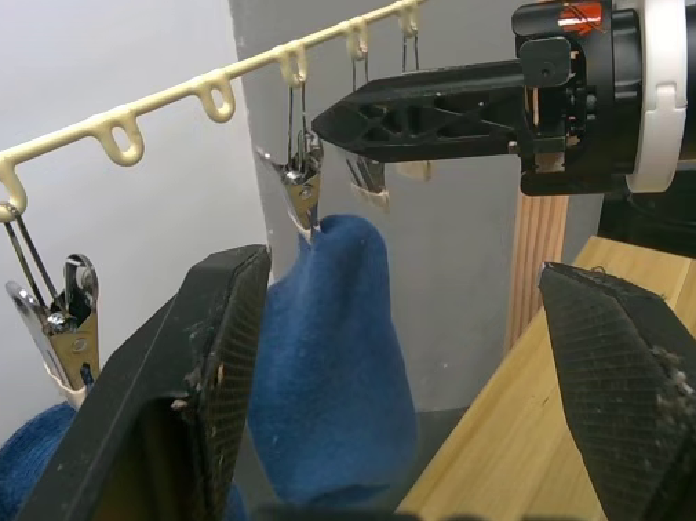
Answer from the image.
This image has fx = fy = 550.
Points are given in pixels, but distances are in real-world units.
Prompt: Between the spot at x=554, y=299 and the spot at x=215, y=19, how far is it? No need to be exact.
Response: 32 in

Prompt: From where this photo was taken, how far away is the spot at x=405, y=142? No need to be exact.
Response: 7 in

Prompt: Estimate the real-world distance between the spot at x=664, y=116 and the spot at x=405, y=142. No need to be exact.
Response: 3 in

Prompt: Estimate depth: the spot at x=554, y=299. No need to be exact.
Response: 4 in

